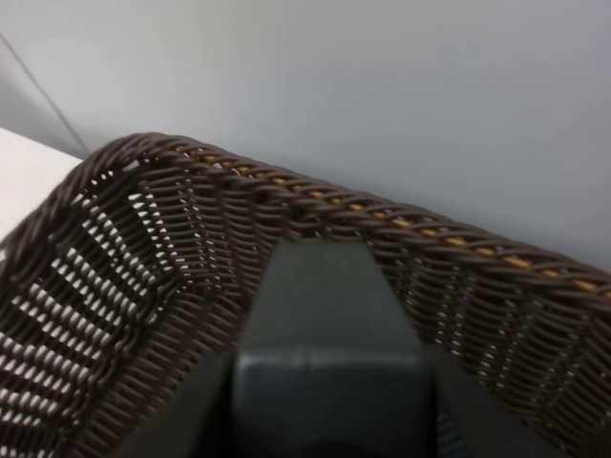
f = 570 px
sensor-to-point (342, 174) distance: 37.5 cm
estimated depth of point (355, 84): 31.1 cm
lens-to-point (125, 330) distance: 35.7 cm
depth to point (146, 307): 36.6 cm
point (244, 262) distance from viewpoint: 34.8 cm
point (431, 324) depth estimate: 30.2 cm
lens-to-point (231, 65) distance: 34.6 cm
